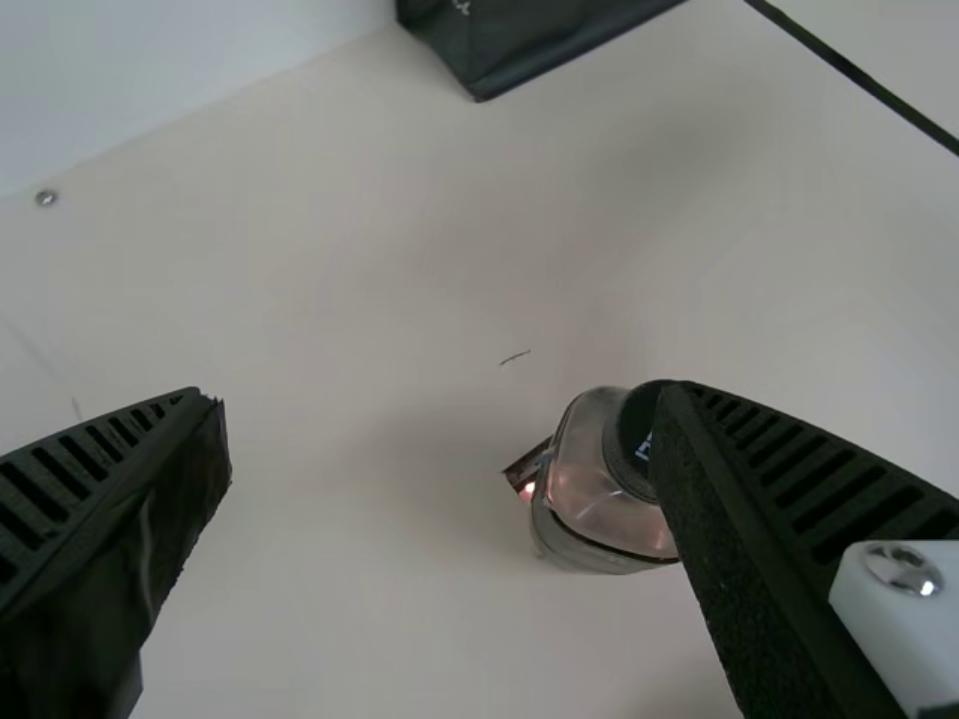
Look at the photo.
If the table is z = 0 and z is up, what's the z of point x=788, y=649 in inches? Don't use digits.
eleven inches
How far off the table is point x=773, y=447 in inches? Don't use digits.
ten inches
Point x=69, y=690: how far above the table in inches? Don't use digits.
ten inches
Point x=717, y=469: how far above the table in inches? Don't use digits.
ten inches
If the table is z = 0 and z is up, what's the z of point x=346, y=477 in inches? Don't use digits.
zero inches
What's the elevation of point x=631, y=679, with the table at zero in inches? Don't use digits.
zero inches
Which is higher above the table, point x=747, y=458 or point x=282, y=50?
point x=747, y=458
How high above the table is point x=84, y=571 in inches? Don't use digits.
eleven inches
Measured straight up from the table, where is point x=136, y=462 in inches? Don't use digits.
ten inches
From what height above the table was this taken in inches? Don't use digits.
fourteen inches
